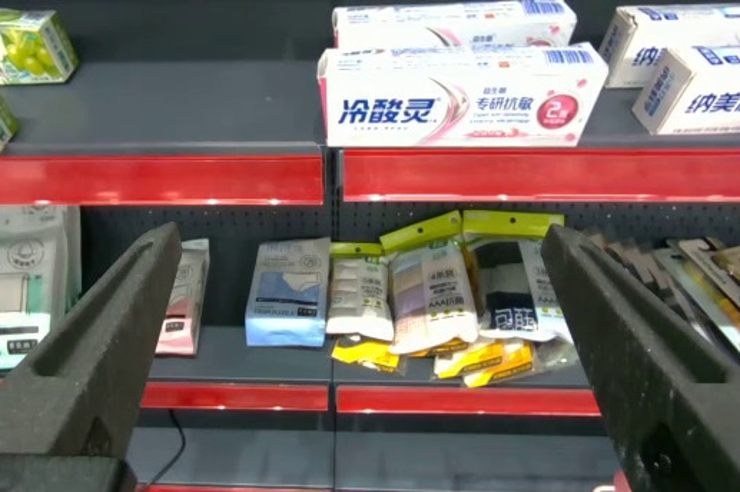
How long is the toothpaste box at x=491, y=95?

7.4 in

Set the gripper width for the package at x=285, y=309: how wide is it?

4.5 in

What's the distance to the package at x=285, y=309 from the camera position?

28.0 in

the toothpaste box at x=491, y=95 broader than 4 in
Answer yes or no.

no

How much distance separates the camera from the toothpaste box at x=491, y=95?

12.7 in

